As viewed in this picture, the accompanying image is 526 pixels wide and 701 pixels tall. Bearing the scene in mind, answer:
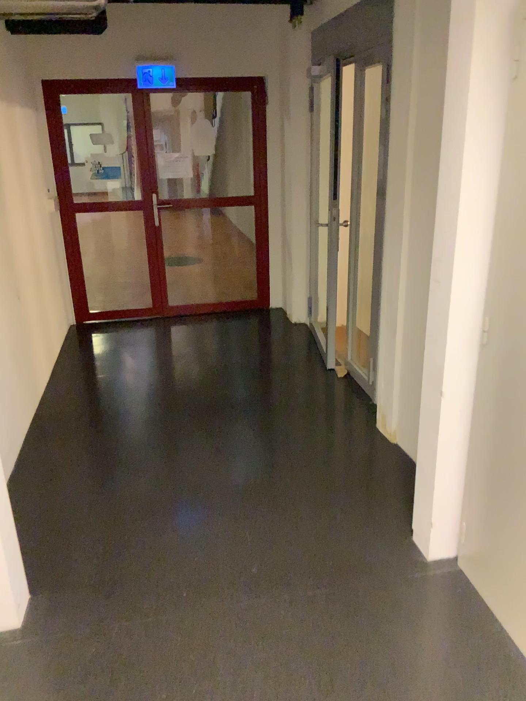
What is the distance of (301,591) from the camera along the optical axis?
212 cm

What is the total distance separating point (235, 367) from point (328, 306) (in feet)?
2.82

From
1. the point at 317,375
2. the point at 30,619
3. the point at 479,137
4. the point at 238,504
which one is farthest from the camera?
the point at 317,375

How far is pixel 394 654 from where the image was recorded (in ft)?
6.09

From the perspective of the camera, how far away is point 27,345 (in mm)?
3555

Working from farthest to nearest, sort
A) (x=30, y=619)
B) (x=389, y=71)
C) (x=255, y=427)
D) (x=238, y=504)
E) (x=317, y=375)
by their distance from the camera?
(x=317, y=375)
(x=255, y=427)
(x=389, y=71)
(x=238, y=504)
(x=30, y=619)

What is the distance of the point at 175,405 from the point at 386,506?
162cm

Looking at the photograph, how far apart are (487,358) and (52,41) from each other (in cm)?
357

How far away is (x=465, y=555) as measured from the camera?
213cm

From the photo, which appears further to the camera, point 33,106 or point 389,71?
point 33,106

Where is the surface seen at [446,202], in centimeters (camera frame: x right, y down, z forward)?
(59, -45, 186)

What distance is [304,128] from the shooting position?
15.3 ft

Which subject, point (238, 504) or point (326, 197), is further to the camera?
point (326, 197)

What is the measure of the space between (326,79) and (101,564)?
3417 millimetres

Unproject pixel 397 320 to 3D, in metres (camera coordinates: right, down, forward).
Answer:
(0.69, -0.11, 2.99)

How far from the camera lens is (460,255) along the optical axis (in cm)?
191

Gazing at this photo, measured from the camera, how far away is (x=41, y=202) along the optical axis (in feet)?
13.2

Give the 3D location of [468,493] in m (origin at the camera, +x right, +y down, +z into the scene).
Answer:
(0.74, 0.54, 2.10)

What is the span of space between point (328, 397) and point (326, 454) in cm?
74

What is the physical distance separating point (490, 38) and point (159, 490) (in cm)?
226

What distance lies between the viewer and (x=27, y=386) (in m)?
3.47

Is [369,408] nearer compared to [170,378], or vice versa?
[369,408]

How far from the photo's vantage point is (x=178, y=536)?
2.45 metres
